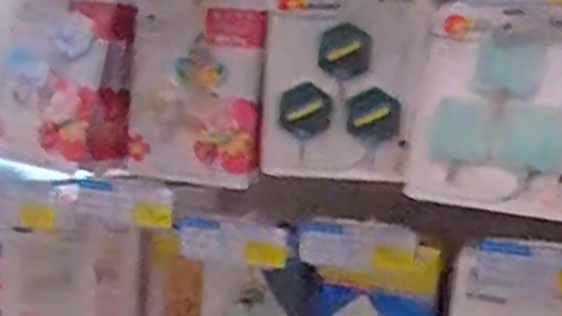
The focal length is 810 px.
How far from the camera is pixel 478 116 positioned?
672 mm

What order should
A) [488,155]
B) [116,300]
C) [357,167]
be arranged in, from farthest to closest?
1. [116,300]
2. [357,167]
3. [488,155]

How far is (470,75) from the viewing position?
690 millimetres

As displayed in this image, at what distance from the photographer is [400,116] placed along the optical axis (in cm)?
72.6

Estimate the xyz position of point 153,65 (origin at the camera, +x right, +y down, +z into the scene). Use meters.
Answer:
(-0.121, -0.087, 0.760)

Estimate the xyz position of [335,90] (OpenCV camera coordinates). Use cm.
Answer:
(4.9, -6.1, 73.0)

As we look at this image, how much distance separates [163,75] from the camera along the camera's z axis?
76.6 cm

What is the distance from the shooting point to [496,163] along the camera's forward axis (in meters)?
0.669

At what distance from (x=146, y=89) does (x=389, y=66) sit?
0.231 metres

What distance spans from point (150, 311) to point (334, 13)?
1.297 ft

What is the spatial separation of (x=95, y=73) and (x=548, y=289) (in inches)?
17.58

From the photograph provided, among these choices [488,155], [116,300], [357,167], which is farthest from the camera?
[116,300]

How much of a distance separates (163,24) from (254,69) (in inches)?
3.68

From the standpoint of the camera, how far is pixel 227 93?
0.729 meters

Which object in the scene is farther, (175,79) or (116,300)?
(116,300)

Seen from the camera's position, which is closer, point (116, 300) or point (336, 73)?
point (336, 73)

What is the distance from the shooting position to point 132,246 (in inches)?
32.73

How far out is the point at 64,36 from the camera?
0.776 meters

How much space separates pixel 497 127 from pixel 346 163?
0.455 ft

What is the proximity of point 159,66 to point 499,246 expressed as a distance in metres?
0.346

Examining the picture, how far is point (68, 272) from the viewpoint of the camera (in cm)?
79.5

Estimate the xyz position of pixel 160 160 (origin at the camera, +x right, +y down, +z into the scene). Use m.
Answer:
(-0.118, 0.003, 0.783)
